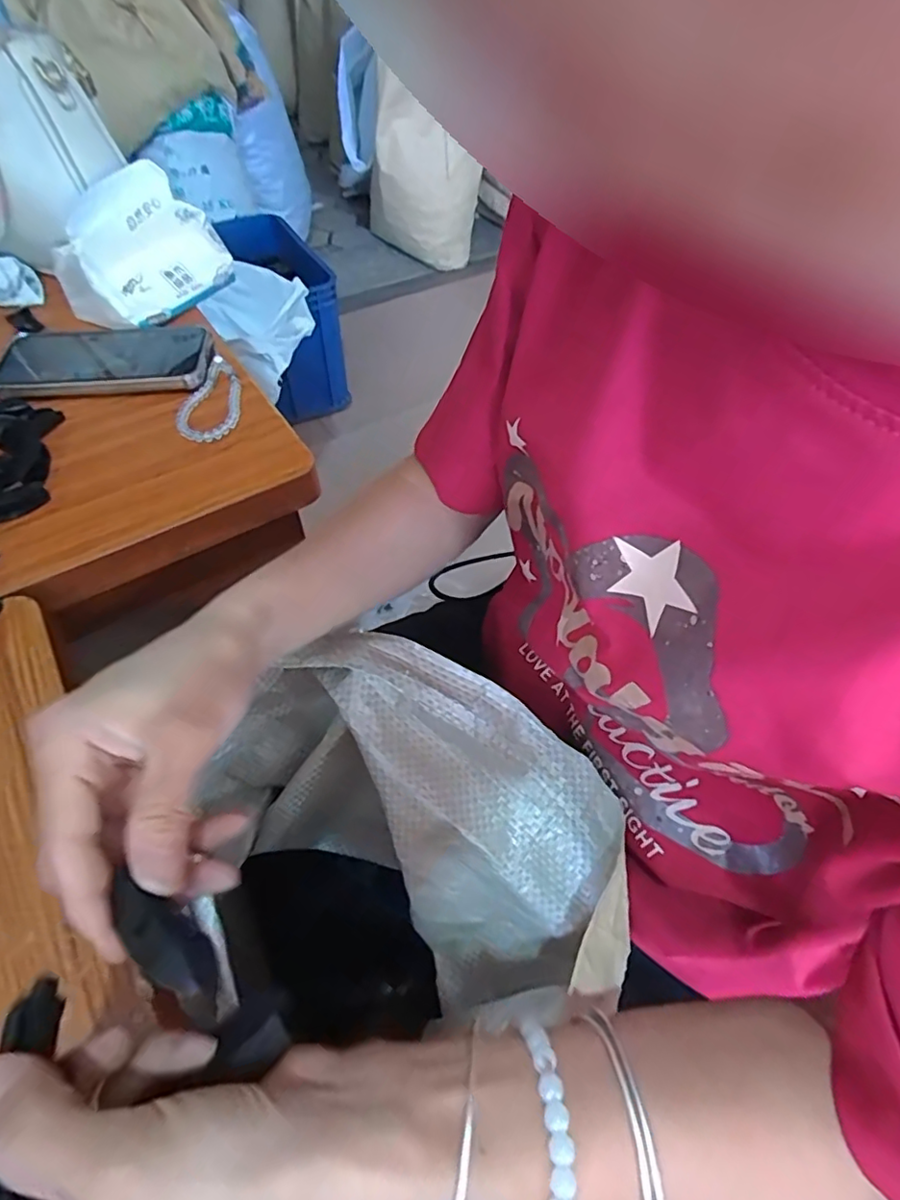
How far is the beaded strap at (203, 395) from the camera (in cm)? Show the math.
Endpoints: (232, 366), (184, 438)
True size ≈ 7.2 cm
Apparent size = √((232 − 184)² + (438 − 366)²) = 87 px
Focal length ≈ 580 px
Distance from the camera = focal length × true size / apparent size = 580 × 7.2 / 87 = 48.0 cm
